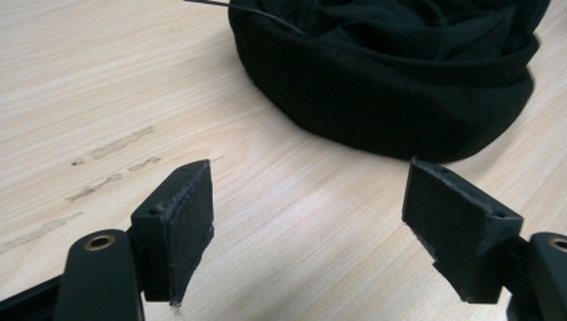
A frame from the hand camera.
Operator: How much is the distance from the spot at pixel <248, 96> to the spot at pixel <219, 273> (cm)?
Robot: 13.0 cm
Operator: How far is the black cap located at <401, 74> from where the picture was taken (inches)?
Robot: 6.3 in
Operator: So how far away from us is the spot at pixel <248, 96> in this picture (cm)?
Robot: 22.0 cm
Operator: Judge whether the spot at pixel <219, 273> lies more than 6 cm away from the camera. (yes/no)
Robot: yes
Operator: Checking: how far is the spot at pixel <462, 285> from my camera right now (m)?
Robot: 0.076 m
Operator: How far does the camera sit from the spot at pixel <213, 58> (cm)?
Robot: 24.8 cm
